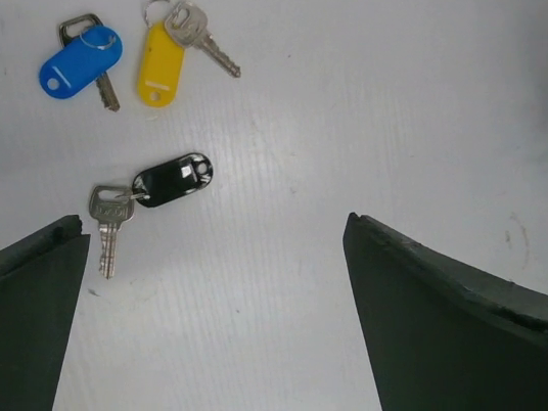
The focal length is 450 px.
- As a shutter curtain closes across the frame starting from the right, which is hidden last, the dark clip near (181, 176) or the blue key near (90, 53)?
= the blue key
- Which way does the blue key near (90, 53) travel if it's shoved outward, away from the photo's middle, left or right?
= left
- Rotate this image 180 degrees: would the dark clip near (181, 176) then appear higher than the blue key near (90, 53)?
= yes
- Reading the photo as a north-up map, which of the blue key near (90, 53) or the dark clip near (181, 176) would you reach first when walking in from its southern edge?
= the dark clip
